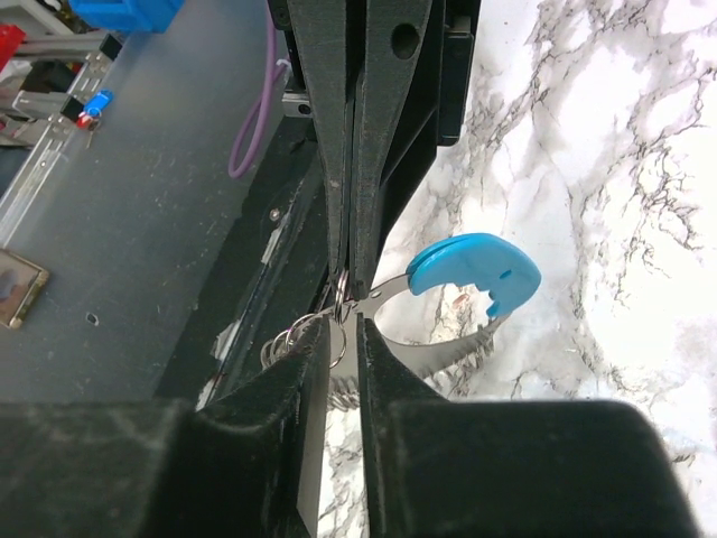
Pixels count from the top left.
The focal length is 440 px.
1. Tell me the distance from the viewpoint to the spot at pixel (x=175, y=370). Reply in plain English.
Relative to the camera, the spot at pixel (x=175, y=370) sits at a depth of 409 millimetres.
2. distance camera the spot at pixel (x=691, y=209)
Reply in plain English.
The camera's distance to the spot at pixel (x=691, y=209) comes out to 291 millimetres.
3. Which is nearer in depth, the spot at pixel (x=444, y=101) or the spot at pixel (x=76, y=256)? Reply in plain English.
Of the spot at pixel (x=444, y=101) and the spot at pixel (x=76, y=256), the one in front from the camera's view is the spot at pixel (x=444, y=101).
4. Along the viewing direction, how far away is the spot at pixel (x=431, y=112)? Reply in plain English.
From where the picture was taken, the spot at pixel (x=431, y=112) is about 166 millimetres away.
